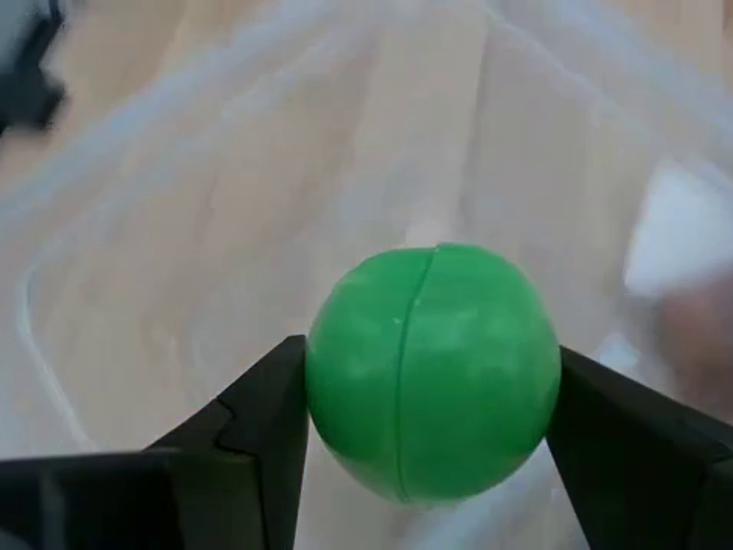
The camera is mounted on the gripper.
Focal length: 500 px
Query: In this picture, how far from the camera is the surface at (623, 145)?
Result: 183 millimetres
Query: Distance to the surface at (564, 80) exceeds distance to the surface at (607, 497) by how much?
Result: 117 millimetres
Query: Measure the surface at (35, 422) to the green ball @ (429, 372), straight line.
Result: 161 millimetres
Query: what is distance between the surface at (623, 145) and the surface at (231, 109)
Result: 156 millimetres
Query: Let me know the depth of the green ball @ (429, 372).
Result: 75 millimetres
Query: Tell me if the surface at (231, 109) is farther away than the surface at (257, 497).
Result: yes
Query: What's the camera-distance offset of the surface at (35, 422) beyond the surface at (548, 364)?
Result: 89 millimetres
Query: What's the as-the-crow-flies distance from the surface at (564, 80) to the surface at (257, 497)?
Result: 195 millimetres
